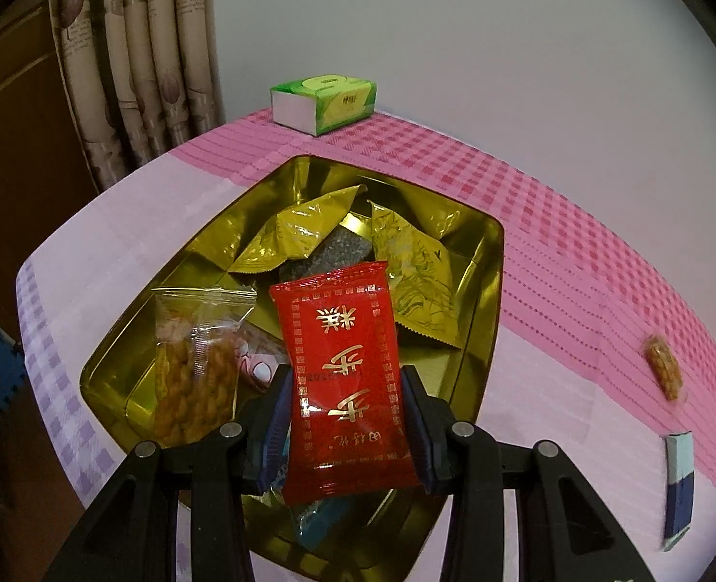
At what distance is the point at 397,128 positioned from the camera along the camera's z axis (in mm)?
406

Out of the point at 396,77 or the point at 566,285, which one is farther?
the point at 396,77

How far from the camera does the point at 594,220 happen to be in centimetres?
33.0

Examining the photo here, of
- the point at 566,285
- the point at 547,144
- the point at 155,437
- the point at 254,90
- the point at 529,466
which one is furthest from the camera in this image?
the point at 254,90

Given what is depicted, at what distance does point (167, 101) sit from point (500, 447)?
35.19 inches

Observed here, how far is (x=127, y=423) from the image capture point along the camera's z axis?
12.0 centimetres

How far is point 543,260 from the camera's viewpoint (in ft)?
0.838

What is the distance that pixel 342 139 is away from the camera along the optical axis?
358 millimetres

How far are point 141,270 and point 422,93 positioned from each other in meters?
0.452

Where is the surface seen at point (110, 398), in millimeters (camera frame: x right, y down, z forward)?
(-139, 60, 116)

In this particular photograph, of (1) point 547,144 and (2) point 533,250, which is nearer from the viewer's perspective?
(2) point 533,250

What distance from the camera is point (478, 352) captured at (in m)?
0.151

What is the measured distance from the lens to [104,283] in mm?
189

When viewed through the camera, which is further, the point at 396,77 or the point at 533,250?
the point at 396,77

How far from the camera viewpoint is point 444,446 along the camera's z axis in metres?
0.070

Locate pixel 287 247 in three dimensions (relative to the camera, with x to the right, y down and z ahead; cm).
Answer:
(-4.3, -2.6, 17.7)

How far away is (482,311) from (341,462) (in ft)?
0.396

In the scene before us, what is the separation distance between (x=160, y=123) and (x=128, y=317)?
0.765 meters

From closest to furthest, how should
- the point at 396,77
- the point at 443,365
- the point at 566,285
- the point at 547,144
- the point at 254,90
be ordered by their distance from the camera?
1. the point at 443,365
2. the point at 566,285
3. the point at 547,144
4. the point at 396,77
5. the point at 254,90

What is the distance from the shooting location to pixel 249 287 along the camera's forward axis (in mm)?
200

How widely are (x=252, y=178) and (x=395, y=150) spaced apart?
18.4cm

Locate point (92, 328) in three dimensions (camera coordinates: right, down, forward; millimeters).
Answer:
(-208, 29, 163)

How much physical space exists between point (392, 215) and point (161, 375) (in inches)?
6.70
